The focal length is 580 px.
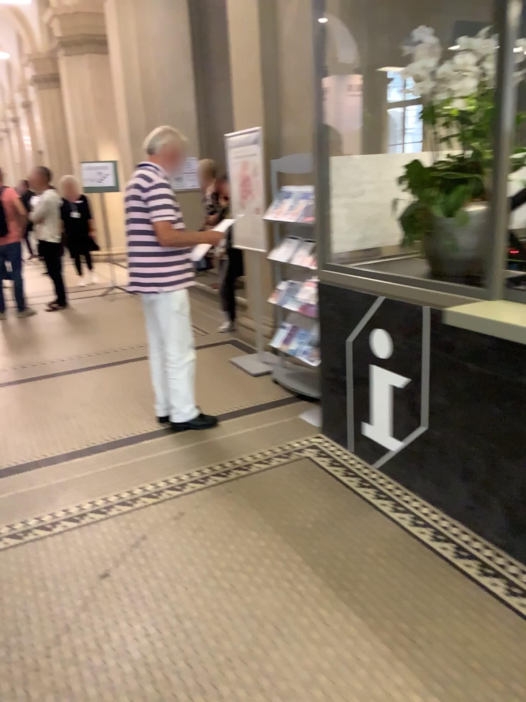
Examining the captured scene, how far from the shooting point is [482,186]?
2.58 metres

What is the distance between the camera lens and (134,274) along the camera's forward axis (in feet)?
11.0

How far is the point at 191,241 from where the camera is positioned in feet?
10.9

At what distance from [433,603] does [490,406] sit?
2.49 feet

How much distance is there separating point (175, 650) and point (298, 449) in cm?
150

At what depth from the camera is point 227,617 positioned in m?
2.05

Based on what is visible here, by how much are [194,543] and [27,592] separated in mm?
671

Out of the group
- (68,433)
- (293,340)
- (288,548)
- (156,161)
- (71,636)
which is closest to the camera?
(71,636)

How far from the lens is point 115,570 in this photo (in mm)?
2342

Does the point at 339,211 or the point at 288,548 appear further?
the point at 339,211

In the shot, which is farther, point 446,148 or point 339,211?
point 339,211

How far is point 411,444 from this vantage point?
274 centimetres

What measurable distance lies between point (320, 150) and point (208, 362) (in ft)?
7.87

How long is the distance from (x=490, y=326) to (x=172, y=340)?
208 centimetres

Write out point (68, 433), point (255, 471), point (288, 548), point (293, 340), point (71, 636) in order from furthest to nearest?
point (293, 340) → point (68, 433) → point (255, 471) → point (288, 548) → point (71, 636)

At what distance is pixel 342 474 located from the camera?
9.75 ft

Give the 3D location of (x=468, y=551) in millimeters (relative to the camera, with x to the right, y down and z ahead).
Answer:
(811, 802, 2311)

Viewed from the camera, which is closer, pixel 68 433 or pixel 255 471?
pixel 255 471

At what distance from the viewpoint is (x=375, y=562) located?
230 cm

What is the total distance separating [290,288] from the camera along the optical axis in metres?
4.20

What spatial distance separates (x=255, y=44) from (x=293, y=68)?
2.00 ft

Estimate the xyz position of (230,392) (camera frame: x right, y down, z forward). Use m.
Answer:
(-0.25, 0.31, 4.23)

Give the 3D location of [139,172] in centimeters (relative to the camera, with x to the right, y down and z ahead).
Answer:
(-69, -98, 324)
